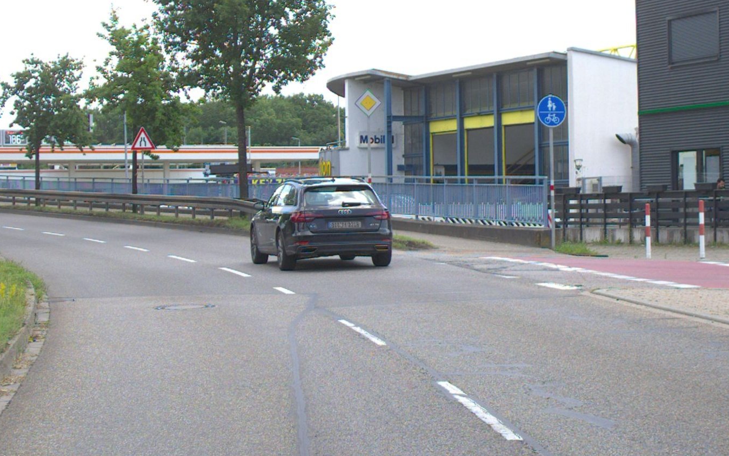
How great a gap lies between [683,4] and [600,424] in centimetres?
3893

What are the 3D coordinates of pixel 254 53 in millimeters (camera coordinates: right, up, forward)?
(-2887, 4565, 48555)

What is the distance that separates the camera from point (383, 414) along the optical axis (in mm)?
12265

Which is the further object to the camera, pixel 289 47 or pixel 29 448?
pixel 289 47

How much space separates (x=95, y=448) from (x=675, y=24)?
4047 cm

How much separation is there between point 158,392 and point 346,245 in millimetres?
14309

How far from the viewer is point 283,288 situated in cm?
2712

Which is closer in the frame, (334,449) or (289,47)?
(334,449)

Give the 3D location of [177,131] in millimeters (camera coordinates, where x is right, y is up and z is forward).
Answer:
(-6240, 3207, 61661)

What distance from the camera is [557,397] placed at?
12.9m

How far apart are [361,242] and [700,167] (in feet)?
75.7

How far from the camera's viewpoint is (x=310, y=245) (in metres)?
27.9

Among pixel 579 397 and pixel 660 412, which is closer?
pixel 660 412

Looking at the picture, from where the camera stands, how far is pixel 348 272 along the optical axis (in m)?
30.4

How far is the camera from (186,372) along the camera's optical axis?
1516 cm

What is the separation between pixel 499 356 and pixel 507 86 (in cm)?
5392

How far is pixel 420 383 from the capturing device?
13986mm

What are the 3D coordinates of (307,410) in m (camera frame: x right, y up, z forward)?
(-0.39, -1.23, 12.58)

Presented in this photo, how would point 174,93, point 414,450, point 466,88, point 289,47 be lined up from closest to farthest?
point 414,450
point 289,47
point 174,93
point 466,88

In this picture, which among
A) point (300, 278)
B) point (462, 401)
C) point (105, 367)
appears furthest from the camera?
point (300, 278)

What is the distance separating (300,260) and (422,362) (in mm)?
13851

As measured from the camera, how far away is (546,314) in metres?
20.6

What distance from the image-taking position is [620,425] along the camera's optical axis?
1140 centimetres
